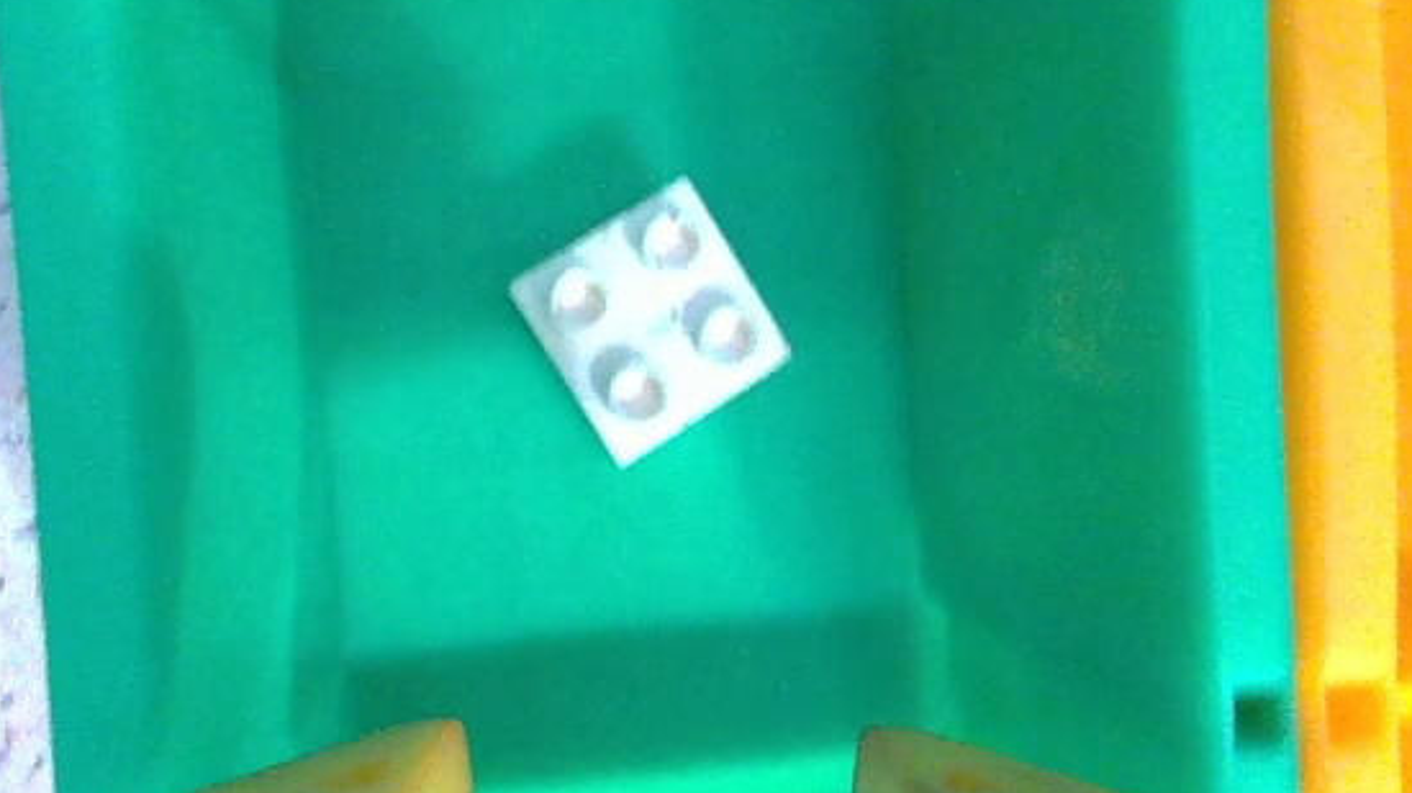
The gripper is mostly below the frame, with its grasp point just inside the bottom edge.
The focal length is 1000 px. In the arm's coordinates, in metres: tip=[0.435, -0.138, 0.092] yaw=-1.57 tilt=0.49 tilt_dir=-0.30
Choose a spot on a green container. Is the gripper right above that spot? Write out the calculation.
Green container: pixel (342, 55)
Where the gripper would land: (592, 612)
Offset right in the picture ≈ -0.040 m
Offset up in the picture ≈ 0.091 m
Picture right, in the arm's axes = (cos(yaw), sin(yaw)) = (cos(-1.57), sin(-1.57)) = (0.001, -1.000)
Picture up, in the arm's axes = (-sin(yaw), cos(yaw)) = (1.000, 0.001)
Move = offset right × picture right + offset up × picture up = -0.040 × (0.001, -1.000) + 0.091 × (1.000, 0.001) = (0.091, 0.040) m
New position = tip + move = (0.435, -0.138) + (0.091, 0.040) = (0.526, -0.098) m
Length of the move = √(0.091² + 0.040²) = 0.099 m
Lined up (within 0.02 m)? 0.099 ≥ 0.02, so no
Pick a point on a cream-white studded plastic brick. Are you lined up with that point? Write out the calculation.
Cream-white studded plastic brick: pixel (650, 316)
Where the gripper would land: (592, 612)
Offset right in the picture ≈ 0.007 m
Offset up in the picture ≈ 0.049 m
Picture right, in the arm's axes = (cos(yaw), sin(yaw)) = (cos(-1.57), sin(-1.57)) = (0.001, -1.000)
Picture up, in the arm's axes = (-sin(yaw), cos(yaw)) = (1.000, 0.001)
Move = offset right × picture right + offset up × picture up = 0.007 × (0.001, -1.000) + 0.049 × (1.000, 0.001) = (0.049, -0.007) m
New position = tip + move = (0.435, -0.138) + (0.049, -0.007) = (0.484, -0.145) m
Length of the move = √(0.049² + (-0.007)²) = 0.049 m
Lined up (within 0.02 m)? 0.049 ≥ 0.02, so no
